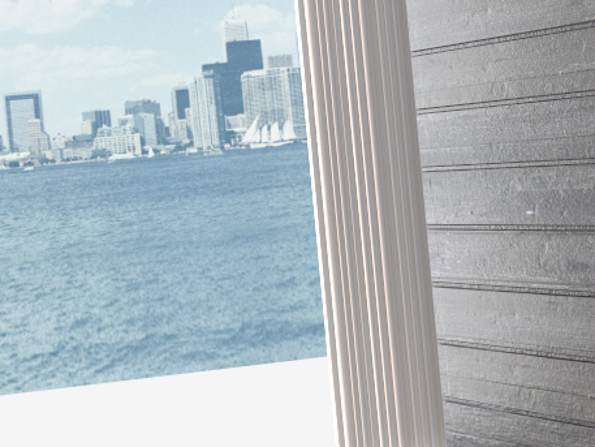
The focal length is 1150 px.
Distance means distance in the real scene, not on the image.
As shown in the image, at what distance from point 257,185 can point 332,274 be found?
1134 inches

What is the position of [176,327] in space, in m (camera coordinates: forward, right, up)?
(31.77, -3.29, -2.82)

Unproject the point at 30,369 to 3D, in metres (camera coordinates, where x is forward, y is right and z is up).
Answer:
(31.40, -7.15, -3.89)

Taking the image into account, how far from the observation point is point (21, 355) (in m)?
31.3

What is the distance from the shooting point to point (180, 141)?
3143cm

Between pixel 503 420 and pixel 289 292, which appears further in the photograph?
pixel 289 292

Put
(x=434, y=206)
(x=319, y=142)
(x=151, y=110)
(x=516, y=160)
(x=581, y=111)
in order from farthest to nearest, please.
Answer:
(x=151, y=110), (x=319, y=142), (x=434, y=206), (x=516, y=160), (x=581, y=111)

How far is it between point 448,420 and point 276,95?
2938 centimetres

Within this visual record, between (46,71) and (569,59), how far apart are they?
2991 cm

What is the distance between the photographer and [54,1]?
30.8 metres

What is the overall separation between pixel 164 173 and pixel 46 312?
4859mm

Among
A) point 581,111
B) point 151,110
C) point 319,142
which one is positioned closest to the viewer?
point 581,111

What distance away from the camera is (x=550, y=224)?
88.1 inches

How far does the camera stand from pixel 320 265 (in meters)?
2.96

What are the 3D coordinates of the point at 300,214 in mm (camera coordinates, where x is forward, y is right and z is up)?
(31937, 75, 262)

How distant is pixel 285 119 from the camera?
1249 inches

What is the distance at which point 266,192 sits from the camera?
3179 centimetres

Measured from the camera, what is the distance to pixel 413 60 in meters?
2.49

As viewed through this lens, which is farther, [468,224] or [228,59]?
[228,59]

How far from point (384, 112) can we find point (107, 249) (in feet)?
94.7

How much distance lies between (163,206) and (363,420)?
94.2 ft

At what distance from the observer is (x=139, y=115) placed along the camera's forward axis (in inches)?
1231
